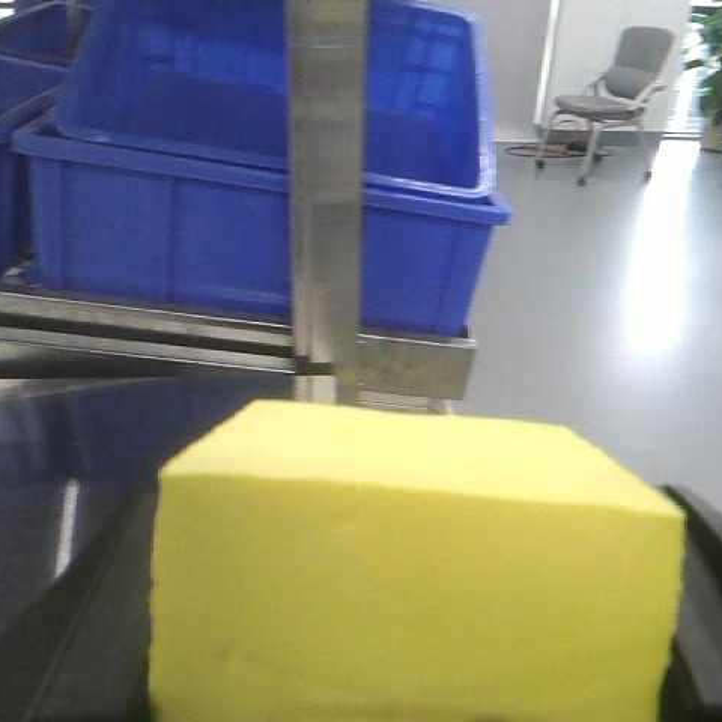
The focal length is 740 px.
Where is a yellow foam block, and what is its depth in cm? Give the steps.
Location: (361, 564)
Edge pixels: (154, 561), (680, 561)
Apparent size = 680 - 154 = 526 px
Real size: about 5.6 cm
Distance from the camera = focal length * real size / apparent size = 740 * 5.6 / 526 = 7.9 cm
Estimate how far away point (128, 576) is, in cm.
9.5
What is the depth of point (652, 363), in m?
2.433
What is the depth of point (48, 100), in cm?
79.7
